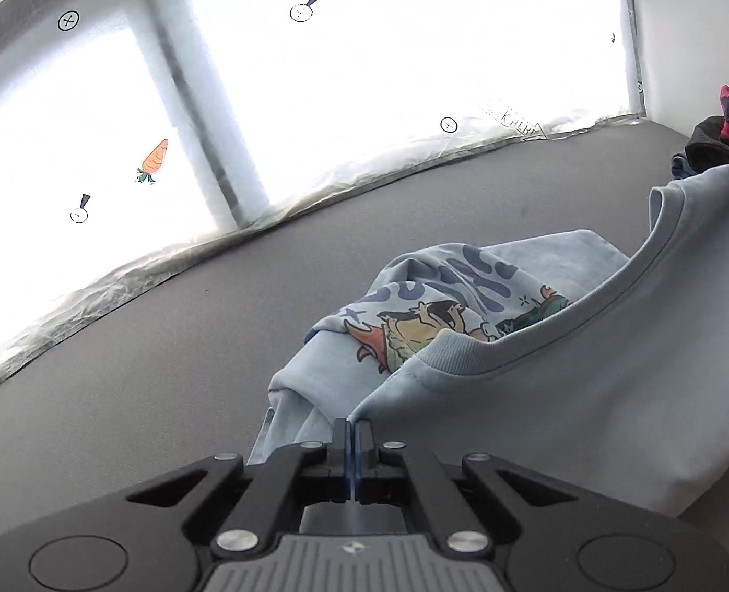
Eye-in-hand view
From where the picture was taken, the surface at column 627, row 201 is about 17 in away.
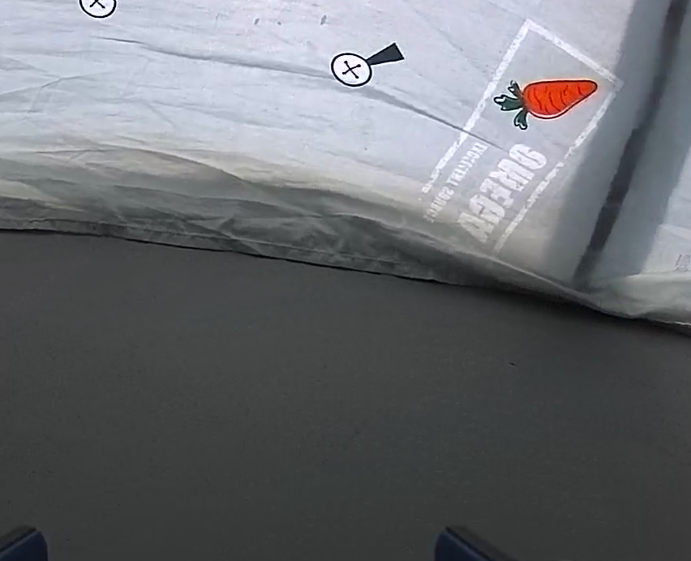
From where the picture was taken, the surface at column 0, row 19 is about 15 in away.
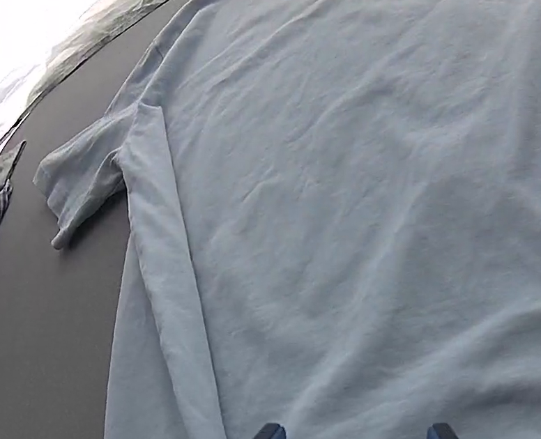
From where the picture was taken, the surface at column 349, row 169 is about 11 in away.
